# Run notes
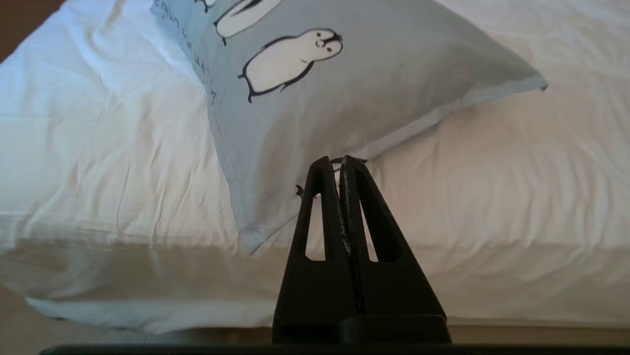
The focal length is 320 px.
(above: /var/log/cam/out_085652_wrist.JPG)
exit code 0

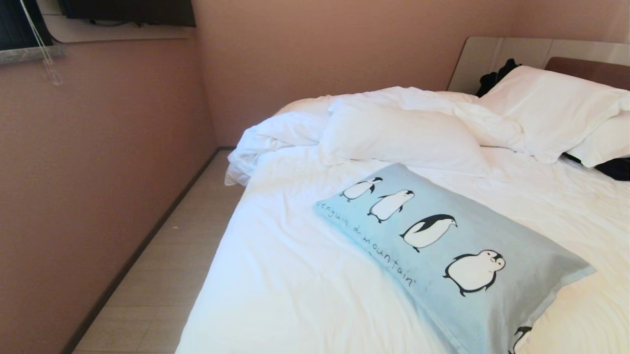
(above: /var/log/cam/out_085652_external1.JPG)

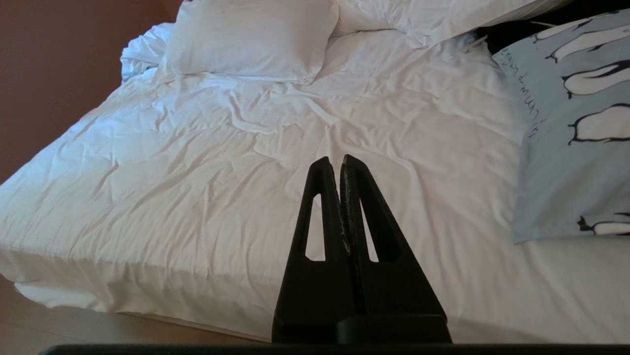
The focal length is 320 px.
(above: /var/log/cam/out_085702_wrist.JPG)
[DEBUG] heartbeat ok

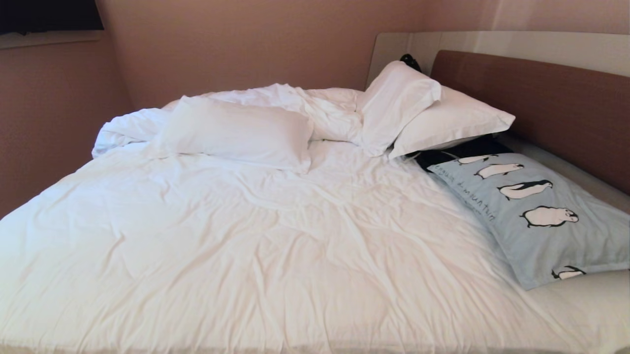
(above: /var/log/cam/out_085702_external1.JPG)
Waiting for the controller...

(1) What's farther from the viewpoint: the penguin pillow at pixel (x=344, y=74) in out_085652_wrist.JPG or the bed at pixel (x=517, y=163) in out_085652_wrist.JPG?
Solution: the bed
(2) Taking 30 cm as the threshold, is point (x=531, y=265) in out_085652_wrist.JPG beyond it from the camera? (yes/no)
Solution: yes
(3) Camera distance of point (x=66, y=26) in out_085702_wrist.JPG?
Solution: 200.6 cm
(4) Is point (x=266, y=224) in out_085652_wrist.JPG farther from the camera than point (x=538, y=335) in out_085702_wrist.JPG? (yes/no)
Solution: no
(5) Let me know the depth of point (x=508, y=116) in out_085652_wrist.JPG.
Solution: 45.0 cm
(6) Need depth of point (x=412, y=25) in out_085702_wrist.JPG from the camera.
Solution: 102.6 cm
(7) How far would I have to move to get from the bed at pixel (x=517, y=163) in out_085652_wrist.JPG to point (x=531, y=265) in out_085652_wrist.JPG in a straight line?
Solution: 13.0 cm
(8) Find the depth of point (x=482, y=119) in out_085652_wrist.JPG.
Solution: 44.8 cm
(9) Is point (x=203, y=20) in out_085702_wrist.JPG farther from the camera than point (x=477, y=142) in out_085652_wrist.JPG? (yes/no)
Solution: yes
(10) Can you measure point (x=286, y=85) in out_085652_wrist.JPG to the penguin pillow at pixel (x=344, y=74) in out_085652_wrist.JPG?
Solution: 6.0 cm
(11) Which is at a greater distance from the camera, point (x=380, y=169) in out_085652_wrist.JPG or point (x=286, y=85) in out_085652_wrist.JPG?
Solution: point (x=380, y=169) in out_085652_wrist.JPG
